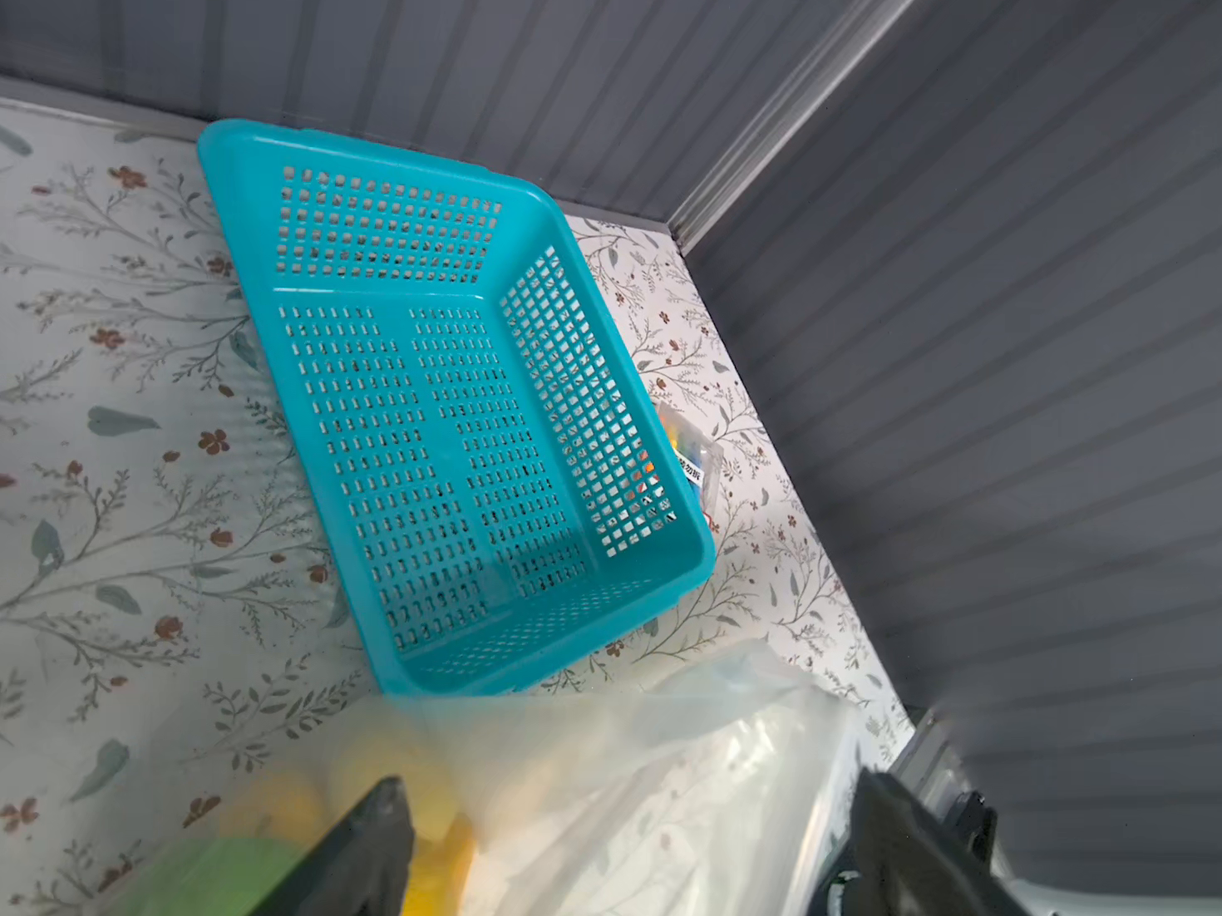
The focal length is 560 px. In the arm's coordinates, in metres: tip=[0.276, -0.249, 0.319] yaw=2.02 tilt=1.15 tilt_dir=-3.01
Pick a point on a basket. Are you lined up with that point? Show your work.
Basket: pixel (518, 533)
Going straight down, the gripper lands at: (303, 868)
Error right in the picture ≈ 0.096 m
Error up in the picture ≈ 0.217 m
Picture right, in the arm's axes = (cos(yaw), sin(yaw)) = (cos(2.02), sin(2.02)) = (-0.434, 0.901)
Picture up, in the arm's axes = (-sin(yaw), cos(yaw)) = (-0.901, -0.434)
Move = error right * picture right + error up * picture up = 0.096 * (-0.434, 0.901) + 0.217 * (-0.901, -0.434) = (-0.237, -0.008) m
Target = tip + move = (0.276, -0.249) + (-0.237, -0.008) = (0.039, -0.257) m
Distance to move = sqrt((-0.237)^2 + (-0.008)^2) = 0.237 m
Lined up (within 0.02 m)? 0.237 >= 0.02, so no
